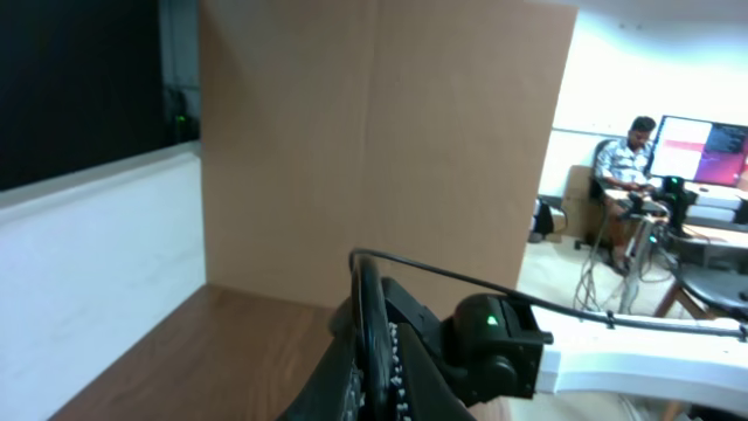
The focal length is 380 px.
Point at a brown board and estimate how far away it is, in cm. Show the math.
Location: (380, 99)
Edge pixels: (203, 153), (544, 153)
Span in the image = 544 - 203 = 341 px
True span ≈ 81.4 cm
Distance = focal length × true span / span in the image = 380 × 81.4 / 341 = 90.7 cm
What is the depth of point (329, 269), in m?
1.001
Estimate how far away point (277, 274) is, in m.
1.027
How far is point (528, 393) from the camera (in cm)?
30.8
